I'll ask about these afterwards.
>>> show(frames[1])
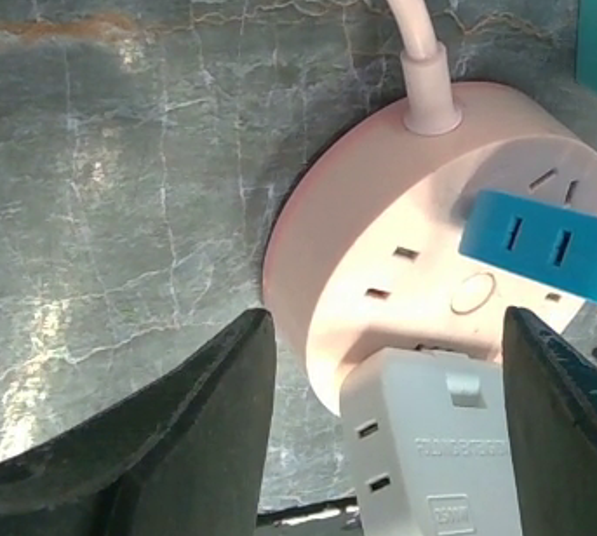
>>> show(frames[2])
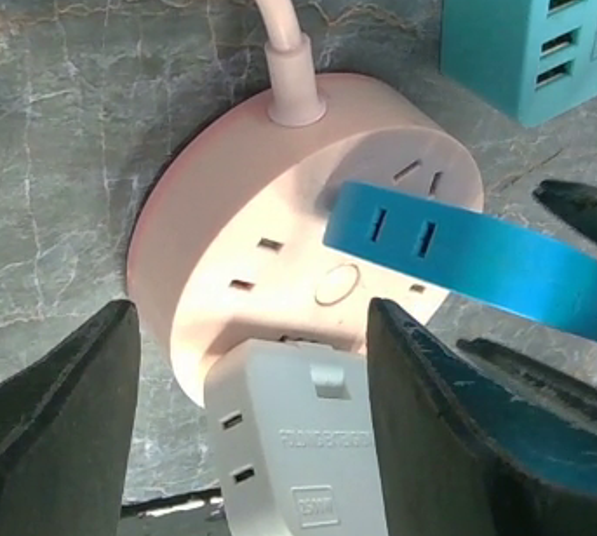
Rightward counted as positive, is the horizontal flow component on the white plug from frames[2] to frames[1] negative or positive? Positive.
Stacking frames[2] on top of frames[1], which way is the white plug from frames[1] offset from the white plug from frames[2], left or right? Right.
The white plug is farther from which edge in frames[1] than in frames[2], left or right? Left.
